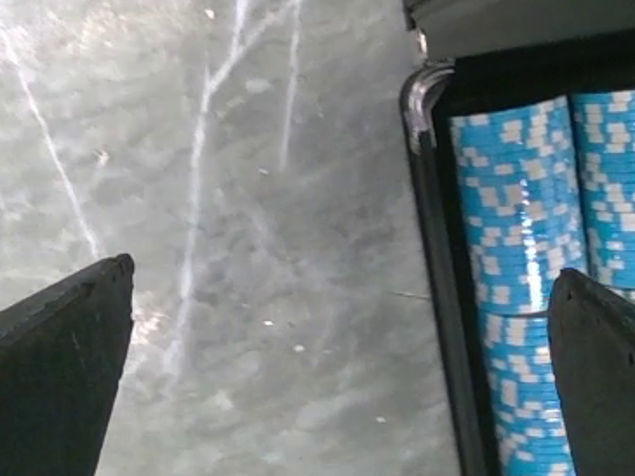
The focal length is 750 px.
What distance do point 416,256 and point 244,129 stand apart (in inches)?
3.14

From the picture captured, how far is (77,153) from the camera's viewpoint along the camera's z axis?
264 mm

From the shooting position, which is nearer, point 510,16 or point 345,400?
point 510,16

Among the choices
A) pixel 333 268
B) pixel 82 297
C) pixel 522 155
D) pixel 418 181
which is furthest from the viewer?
pixel 333 268

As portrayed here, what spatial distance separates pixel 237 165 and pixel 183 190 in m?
0.02

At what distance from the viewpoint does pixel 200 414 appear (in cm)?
29.0

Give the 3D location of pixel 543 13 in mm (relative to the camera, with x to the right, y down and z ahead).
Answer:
(38, -38, 121)

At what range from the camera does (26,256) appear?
270 millimetres

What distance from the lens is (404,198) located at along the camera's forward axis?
27.9 centimetres

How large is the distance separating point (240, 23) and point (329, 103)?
0.136 ft

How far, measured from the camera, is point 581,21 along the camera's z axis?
0.11 m

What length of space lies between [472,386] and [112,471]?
13.8 centimetres

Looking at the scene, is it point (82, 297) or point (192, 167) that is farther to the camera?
point (192, 167)

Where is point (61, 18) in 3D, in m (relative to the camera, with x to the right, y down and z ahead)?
(-0.085, -0.074, 0.253)

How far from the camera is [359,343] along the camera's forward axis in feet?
0.95

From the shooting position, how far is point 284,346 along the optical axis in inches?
11.30

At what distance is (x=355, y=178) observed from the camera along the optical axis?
275mm

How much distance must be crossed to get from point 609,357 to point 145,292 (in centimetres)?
19.8

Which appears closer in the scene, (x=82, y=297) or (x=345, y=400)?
(x=82, y=297)

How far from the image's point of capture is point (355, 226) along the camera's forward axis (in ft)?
0.92

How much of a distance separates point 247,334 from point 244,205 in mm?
49

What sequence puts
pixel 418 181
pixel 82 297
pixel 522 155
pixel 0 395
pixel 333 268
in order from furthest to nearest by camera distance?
pixel 333 268
pixel 418 181
pixel 522 155
pixel 82 297
pixel 0 395

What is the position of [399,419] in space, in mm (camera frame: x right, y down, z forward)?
(33, 71, 298)
